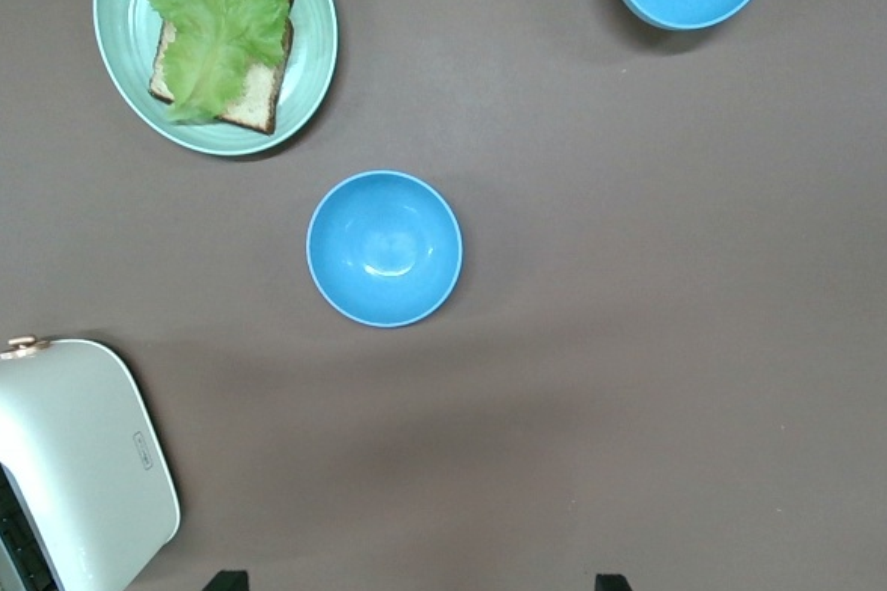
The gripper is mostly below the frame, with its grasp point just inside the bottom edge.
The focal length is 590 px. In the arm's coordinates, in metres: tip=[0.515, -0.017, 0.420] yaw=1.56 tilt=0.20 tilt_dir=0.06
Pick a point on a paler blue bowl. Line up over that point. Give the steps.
Paler blue bowl: pixel (385, 249)
Spot straight below the gripper: (443, 305)
Offset right in the image ≈ -0.053 m
Offset up in the image ≈ 0.056 m
Image right, in the arm's axes = (cos(yaw), sin(yaw)) = (cos(1.56), sin(1.56)) = (0.011, 1.000)
Image up, in the arm's axes = (-sin(yaw), cos(yaw)) = (-1.000, 0.011)
Move = offset right × image right + offset up × image up = -0.053 × (0.011, 1.000) + 0.056 × (-1.000, 0.011) = (-0.057, -0.052) m
Target = tip + move = (0.515, -0.017) + (-0.057, -0.052) = (0.458, -0.069) m
Length of the move = √((-0.057)² + (-0.052)²) = 0.077 m
Lined up already (within 0.02 m)? 0.077 ≥ 0.02, so no
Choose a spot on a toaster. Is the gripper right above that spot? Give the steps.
Toaster: pixel (58, 502)
Spot straight below the gripper: (443, 305)
Offset right in the image ≈ -0.302 m
Offset up in the image ≈ -0.117 m
Image right, in the arm's axes = (cos(yaw), sin(yaw)) = (cos(1.56), sin(1.56)) = (0.011, 1.000)
Image up, in the arm's axes = (-sin(yaw), cos(yaw)) = (-1.000, 0.011)
Move = offset right × image right + offset up × image up = -0.302 × (0.011, 1.000) + (-0.117) × (-1.000, 0.011) = (0.114, -0.303) m
Target = tip + move = (0.515, -0.017) + (0.114, -0.303) = (0.629, -0.320) m
Length of the move = √(0.114² + (-0.303)²) = 0.324 m
Lined up (within 0.02 m)? 0.324 ≥ 0.02, so no
